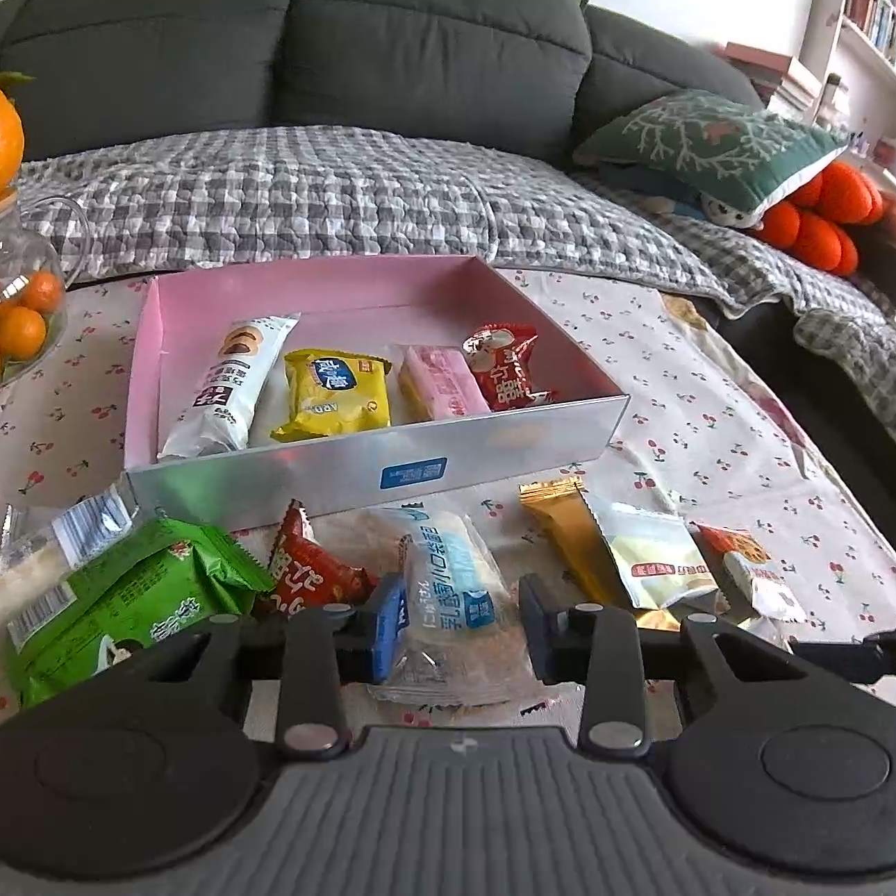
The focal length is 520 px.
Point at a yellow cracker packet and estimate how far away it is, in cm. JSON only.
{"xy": [336, 390], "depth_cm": 25.8}
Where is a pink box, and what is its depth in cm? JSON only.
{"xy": [367, 305], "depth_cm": 37.6}
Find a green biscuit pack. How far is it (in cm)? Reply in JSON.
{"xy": [174, 574], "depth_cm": 14.7}
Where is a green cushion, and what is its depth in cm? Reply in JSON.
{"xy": [745, 157], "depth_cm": 60.2}
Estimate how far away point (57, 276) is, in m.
0.284
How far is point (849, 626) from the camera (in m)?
0.230
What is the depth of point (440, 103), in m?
0.727
